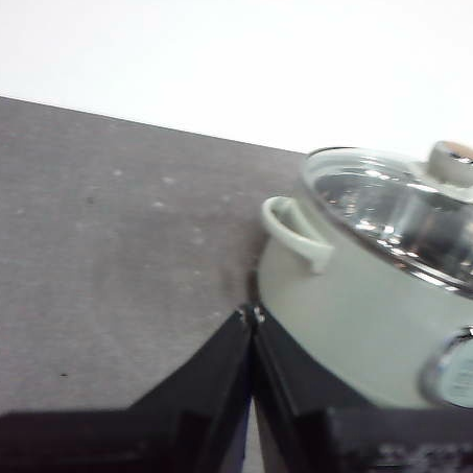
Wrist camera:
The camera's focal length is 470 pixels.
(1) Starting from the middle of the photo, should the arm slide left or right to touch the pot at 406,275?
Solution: right
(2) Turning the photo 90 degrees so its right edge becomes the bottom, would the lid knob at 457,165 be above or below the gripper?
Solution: below
